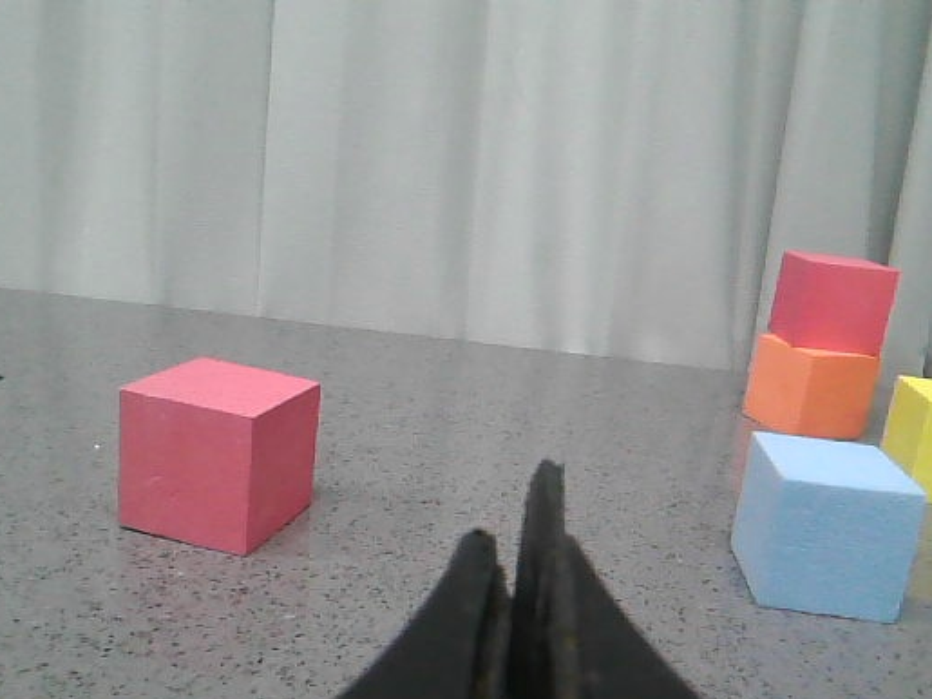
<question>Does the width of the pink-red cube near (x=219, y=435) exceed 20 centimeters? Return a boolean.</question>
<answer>false</answer>
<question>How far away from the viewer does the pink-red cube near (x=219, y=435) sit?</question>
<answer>35 centimeters</answer>
